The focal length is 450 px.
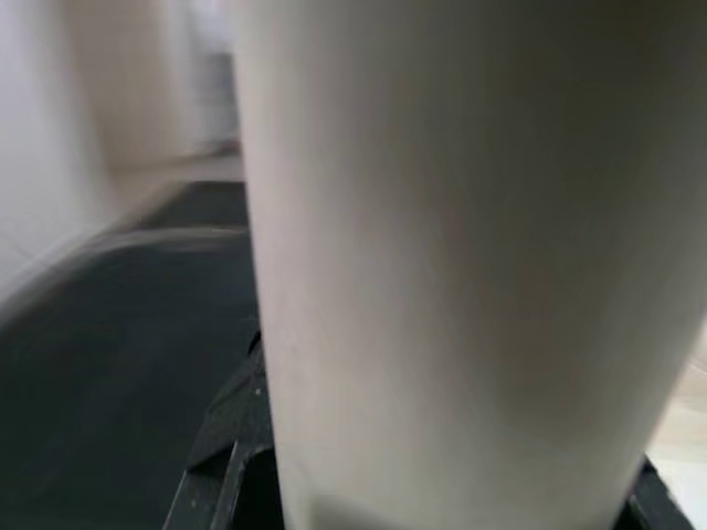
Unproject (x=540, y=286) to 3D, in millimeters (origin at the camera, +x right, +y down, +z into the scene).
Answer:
(20, 3, 49)

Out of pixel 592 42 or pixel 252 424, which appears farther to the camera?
pixel 252 424

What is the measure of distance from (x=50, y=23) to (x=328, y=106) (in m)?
1.004

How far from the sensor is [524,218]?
0.152ft

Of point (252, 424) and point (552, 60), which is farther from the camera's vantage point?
point (252, 424)

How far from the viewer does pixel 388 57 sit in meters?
0.043

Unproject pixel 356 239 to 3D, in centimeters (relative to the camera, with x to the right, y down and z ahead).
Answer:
(0.0, -0.2, 5.1)

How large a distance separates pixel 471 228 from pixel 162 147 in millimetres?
871

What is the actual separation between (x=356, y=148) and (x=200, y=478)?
0.046m

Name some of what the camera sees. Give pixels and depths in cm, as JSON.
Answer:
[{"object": "leg", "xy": [442, 253], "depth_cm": 4.9}]

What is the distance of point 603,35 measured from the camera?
4.0 cm

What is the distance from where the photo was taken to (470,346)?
5.2 cm

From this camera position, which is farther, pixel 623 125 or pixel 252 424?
pixel 252 424

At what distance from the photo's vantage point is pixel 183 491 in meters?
0.057

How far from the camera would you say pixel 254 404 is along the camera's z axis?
0.066 m

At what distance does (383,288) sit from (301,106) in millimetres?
22

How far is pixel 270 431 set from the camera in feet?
0.202

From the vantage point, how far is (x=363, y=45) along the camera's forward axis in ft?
0.140
